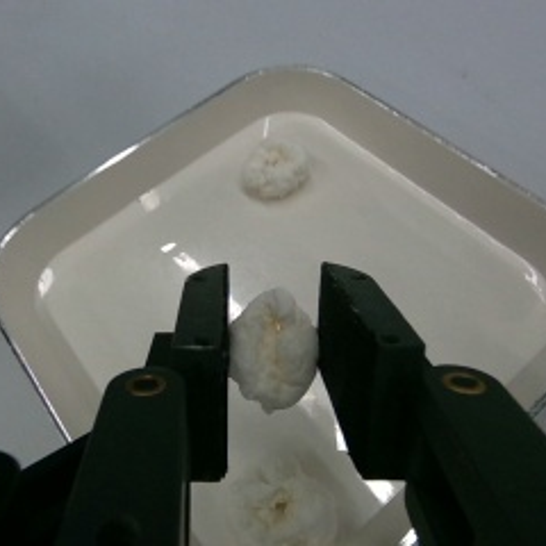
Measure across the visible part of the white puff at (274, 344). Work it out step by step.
Physical size ≈ 2.4 cm
Endpoints: (274, 290), (274, 408)
Size in the image = 408 - 290 = 118 px
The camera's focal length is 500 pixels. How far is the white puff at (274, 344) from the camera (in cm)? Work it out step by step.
Distance from the camera = focal length * physical size / size in the image = 500 * 2.4 / 118 = 10.2 cm
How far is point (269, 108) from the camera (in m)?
0.204
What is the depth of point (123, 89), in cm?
23.3
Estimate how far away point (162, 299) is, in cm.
16.8
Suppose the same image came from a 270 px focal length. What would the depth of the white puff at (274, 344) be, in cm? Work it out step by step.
Distance from the camera = focal length * physical size / size in the image = 270 * 2.4 / 118 = 5.5 cm
